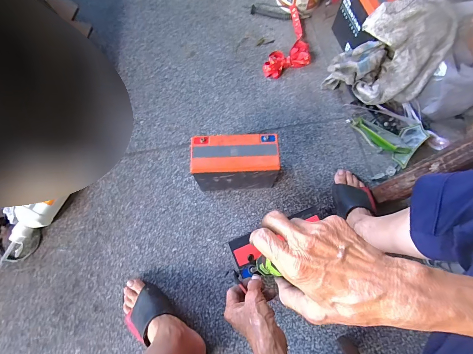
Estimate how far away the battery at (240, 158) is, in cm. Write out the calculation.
Endpoints: (189, 164), (280, 160)
Actual size ~ 21.2 cm
Size in the image = sqrt((280 - 189)**2 + (164 - 160)**2) = 91 px
Focal length ~ 270 px
Depth = focal length * actual size / size in the image = 270 * 21.2 / 91 = 62.9 cm
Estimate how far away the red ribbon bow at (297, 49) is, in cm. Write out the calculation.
Endpoints: (295, 1), (263, 72)
Actual size ~ 23.9 cm
Size in the image = sqrt((295 - 263)**2 + (72 - 1)**2) = 78 px
Depth = focal length * actual size / size in the image = 270 * 23.9 / 78 = 82.7 cm
